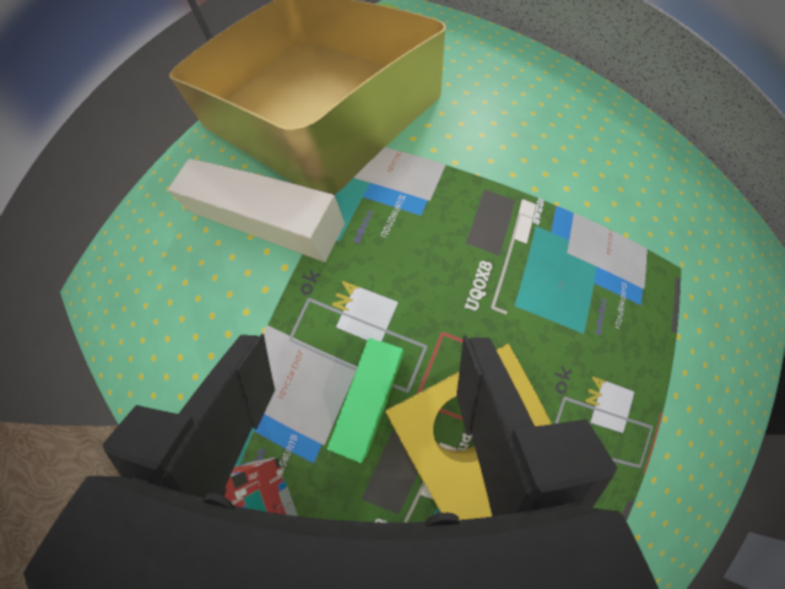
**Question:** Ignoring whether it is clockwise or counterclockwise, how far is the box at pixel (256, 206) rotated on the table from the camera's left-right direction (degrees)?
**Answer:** Approximately 23 deg.

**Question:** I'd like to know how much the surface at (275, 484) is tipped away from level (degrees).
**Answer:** Approximately 90 deg.

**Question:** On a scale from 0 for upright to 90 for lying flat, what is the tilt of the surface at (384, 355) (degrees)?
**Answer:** Approximately 90 deg.

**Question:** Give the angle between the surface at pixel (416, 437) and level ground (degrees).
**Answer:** Approximately 0 deg.

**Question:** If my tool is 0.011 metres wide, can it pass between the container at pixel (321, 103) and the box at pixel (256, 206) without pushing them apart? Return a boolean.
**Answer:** True

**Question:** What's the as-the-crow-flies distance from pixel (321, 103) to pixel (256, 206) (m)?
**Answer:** Approximately 0.170 metres.

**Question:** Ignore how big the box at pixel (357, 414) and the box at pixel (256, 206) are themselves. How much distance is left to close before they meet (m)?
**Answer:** Approximately 0.076 metres.

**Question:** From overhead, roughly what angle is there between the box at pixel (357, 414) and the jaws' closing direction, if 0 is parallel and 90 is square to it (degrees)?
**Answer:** Approximately 71 deg.

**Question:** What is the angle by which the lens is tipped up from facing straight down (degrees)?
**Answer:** Approximately 17 deg.

